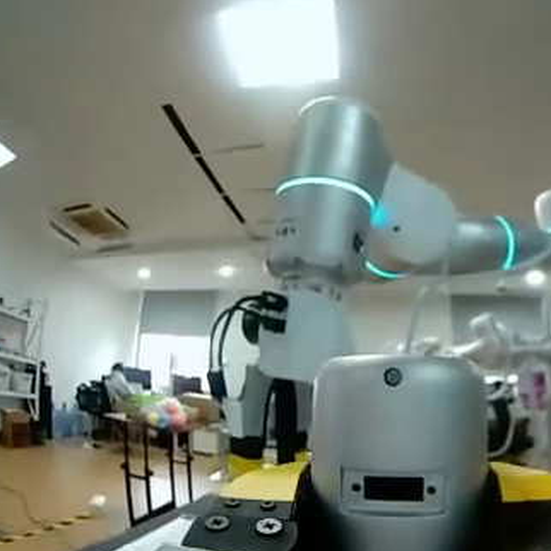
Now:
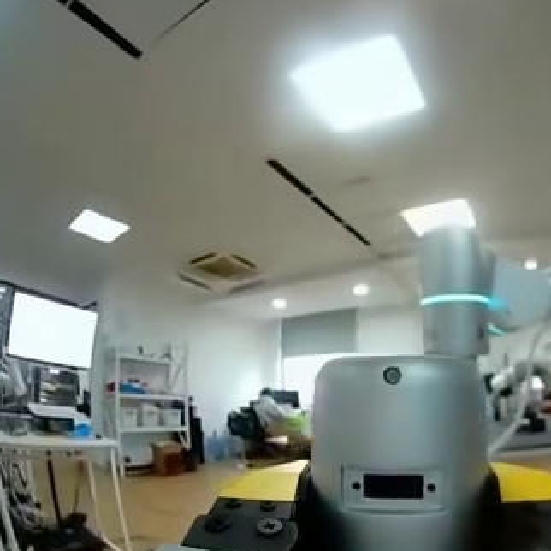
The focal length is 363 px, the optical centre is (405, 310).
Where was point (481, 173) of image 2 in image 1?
hidden
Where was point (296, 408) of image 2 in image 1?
[147, 389]
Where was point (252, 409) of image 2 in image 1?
[102, 384]
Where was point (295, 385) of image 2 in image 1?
[148, 365]
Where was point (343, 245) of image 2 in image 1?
[218, 218]
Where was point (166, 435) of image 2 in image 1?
[16, 401]
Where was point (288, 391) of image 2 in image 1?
[141, 369]
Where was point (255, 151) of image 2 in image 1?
[155, 92]
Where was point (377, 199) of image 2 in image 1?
[262, 172]
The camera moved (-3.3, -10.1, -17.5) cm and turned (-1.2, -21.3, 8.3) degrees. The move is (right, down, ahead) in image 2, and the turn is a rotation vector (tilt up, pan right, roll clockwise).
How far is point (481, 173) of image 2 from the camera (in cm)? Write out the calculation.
In image 1: hidden, so can't triangulate
Depth by eye ≈ 275.8 cm
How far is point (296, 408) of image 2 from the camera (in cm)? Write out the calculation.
In image 1: (147, 389)
Lens distortion: too large to triangulate
Depth by eye ≈ 530.7 cm
